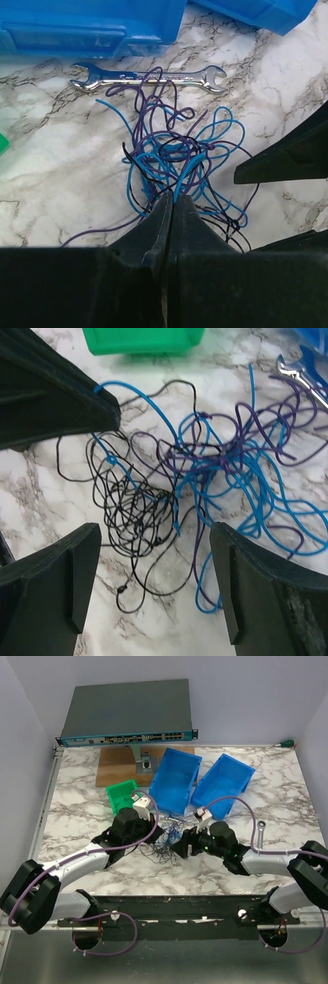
Prompt: Does the gap between the lens and point (22, 22) exceed 90 mm? Write 1 for yes and 0 for no.
Response: 1

Prompt: Distance of the small silver wrench located at (148, 77) from the lens? No need to be exact. Reply in plain English.
Response: 259 mm or so.

Prompt: what depth is point (304, 194) at
No need to be exact. Reply in plain English.
Response: Maybe 304 mm.

Prompt: Work out which of point (15, 47) and point (165, 110) is closer to the camera. Reply in plain English.
Response: Point (15, 47) is closer.

Prompt: Work out how far point (317, 70) is from the camera's viewpoint. No need to be exact. Reply in plain English.
Response: That's 346 mm.

Prompt: Point (327, 32) is how far from the camera? No need to be exact. Reply in plain English.
Response: I'd say 366 mm.

Prompt: Tell me if point (254, 55) is nearer to the camera than 610 mm. Write 1 for yes and 0 for no.
Response: 1

Prompt: What distance is there between point (165, 110) and the small silver wrench located at (148, 77)? No need to be exact. Reply in plain English.
Response: ~34 mm

